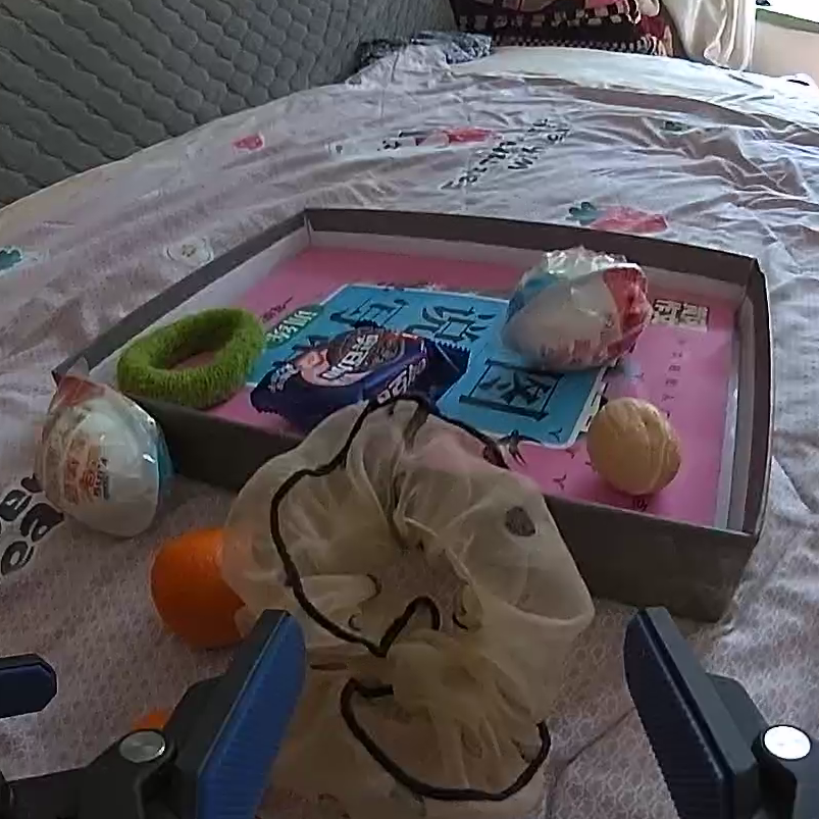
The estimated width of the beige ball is 33 millimetres.
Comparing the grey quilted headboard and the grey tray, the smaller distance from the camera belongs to the grey tray.
